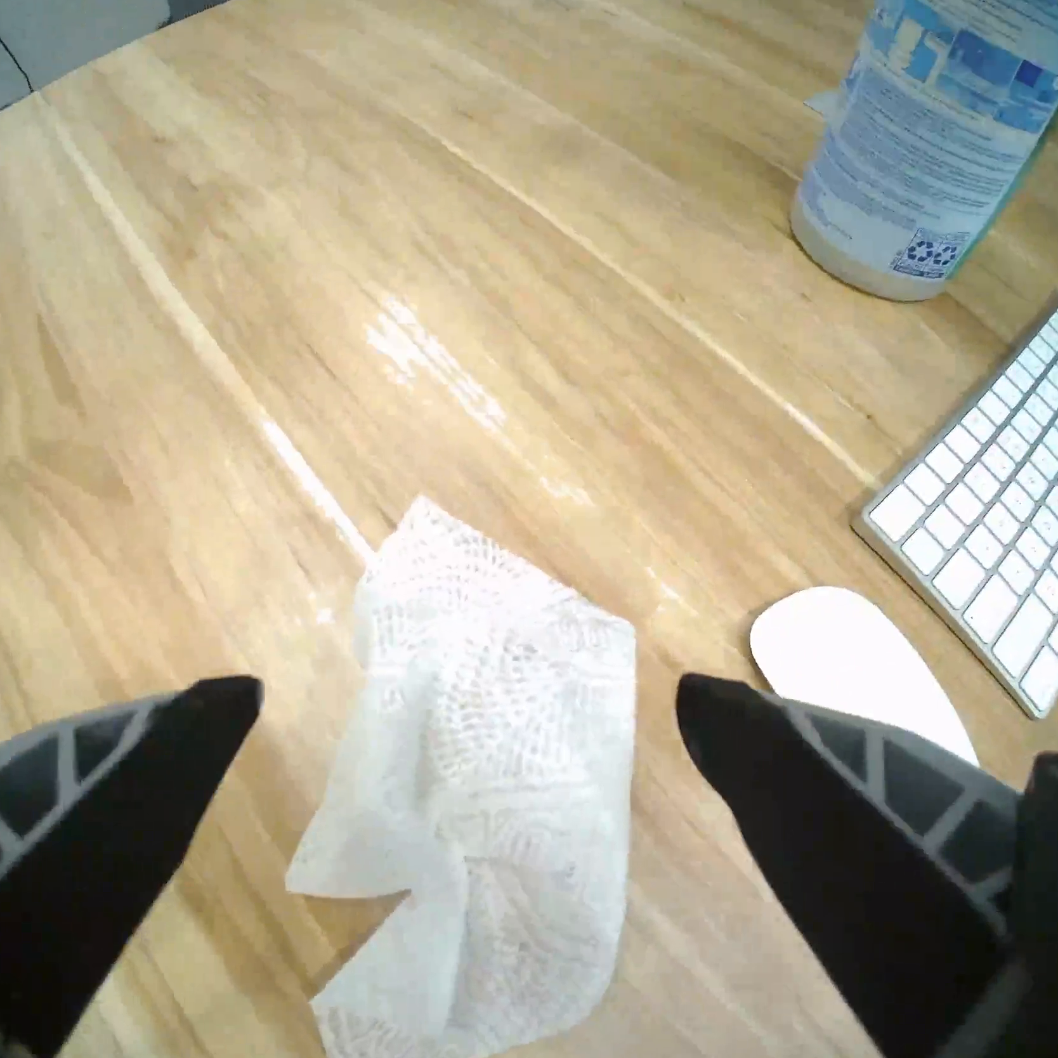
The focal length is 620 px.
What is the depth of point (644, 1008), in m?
0.175
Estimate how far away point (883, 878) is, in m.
0.063
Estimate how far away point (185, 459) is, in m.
0.267
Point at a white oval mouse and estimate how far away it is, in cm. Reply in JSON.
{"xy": [824, 646], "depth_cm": 21.6}
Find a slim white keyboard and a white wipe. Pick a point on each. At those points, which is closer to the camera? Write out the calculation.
Slim white keyboard: at (1011, 524), depth ≈ 24.5 cm
White wipe: at (481, 773), depth ≈ 20.1 cm
Comparison: 20.1 < 24.5
Answer: white wipe
